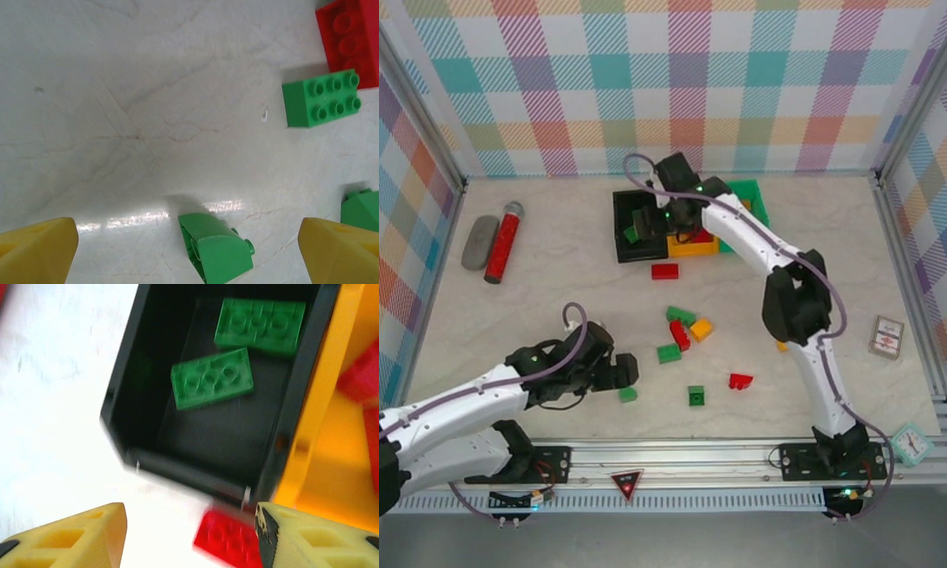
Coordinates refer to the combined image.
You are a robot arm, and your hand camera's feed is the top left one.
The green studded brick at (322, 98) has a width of 0.031 meters.
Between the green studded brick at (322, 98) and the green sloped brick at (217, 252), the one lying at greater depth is the green studded brick.
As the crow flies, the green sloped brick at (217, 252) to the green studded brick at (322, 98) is 0.119 meters.
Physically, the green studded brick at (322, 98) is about 0.051 meters in length.
